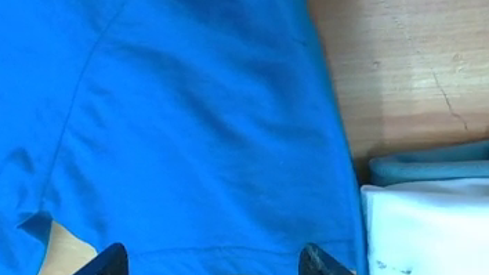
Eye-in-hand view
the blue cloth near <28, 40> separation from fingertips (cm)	13.2
